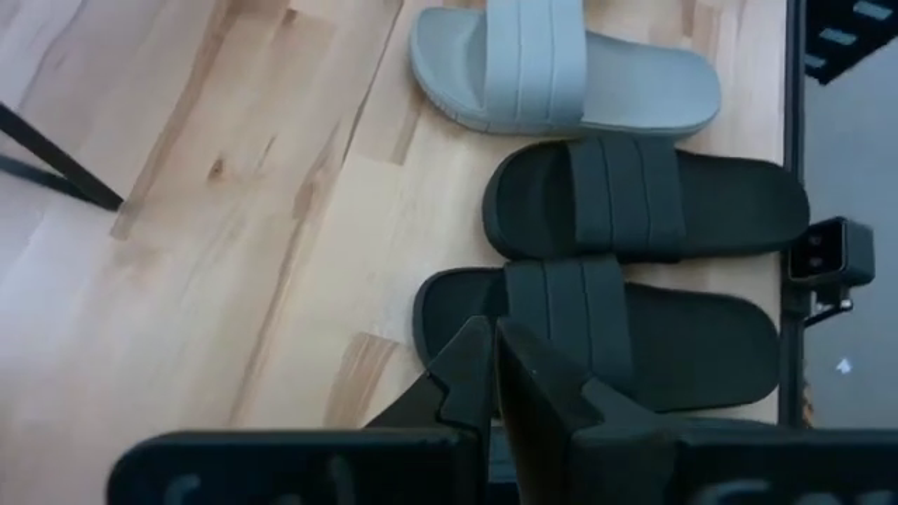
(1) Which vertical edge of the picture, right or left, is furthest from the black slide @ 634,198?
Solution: left
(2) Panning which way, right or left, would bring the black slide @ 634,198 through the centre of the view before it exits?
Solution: right
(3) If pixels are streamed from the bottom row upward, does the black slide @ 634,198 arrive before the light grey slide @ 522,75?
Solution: yes
